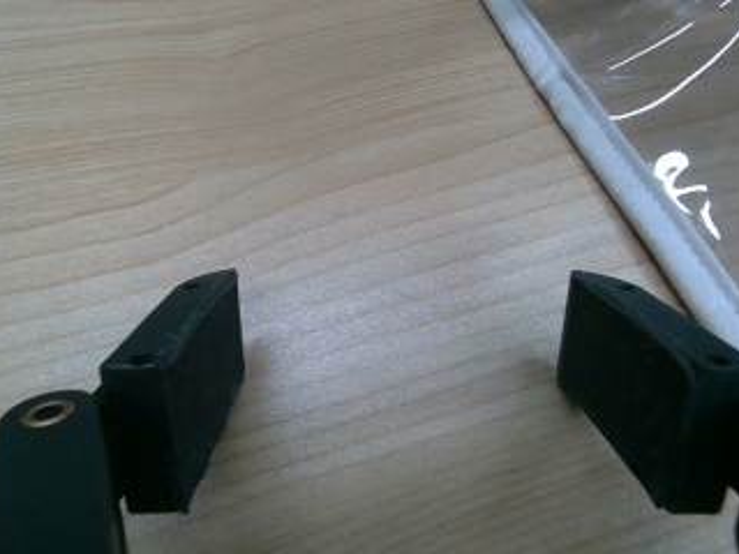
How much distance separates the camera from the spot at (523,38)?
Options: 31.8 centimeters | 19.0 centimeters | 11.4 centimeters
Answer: 19.0 centimeters
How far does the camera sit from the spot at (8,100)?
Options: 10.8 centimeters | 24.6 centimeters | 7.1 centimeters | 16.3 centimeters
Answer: 16.3 centimeters
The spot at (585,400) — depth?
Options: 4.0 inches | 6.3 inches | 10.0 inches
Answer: 4.0 inches
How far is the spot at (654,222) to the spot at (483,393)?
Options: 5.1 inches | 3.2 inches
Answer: 3.2 inches
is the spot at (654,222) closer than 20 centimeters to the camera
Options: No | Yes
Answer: Yes
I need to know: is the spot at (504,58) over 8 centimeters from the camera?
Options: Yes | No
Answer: Yes
